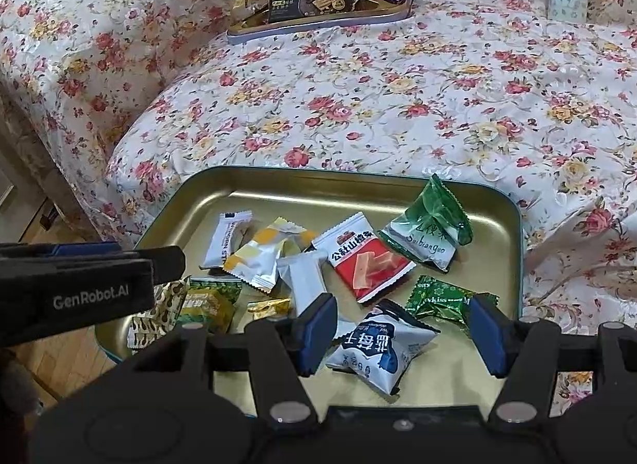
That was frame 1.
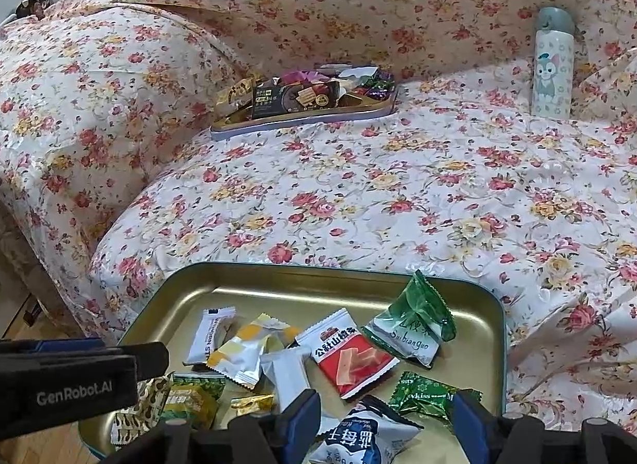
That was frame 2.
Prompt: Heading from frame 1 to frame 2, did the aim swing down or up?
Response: Up.

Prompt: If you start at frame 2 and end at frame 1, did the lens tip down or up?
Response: Down.

